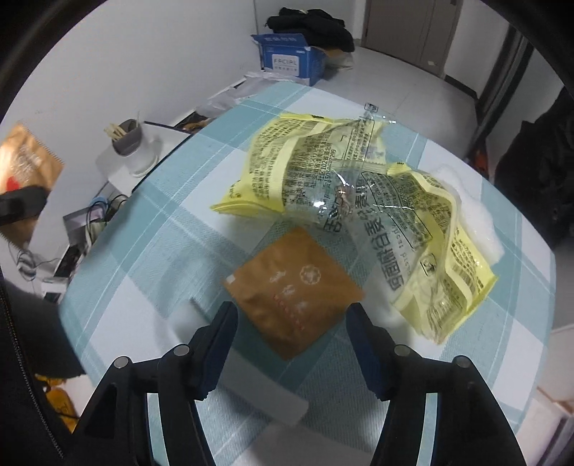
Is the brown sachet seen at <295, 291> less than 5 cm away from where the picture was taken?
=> no
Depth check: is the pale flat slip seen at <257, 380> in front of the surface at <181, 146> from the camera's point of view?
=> yes
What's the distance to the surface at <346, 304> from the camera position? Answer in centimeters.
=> 13 cm
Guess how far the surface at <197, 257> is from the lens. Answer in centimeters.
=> 14 cm
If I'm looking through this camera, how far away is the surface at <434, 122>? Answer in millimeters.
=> 876 mm
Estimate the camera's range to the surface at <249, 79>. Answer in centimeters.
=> 79 cm
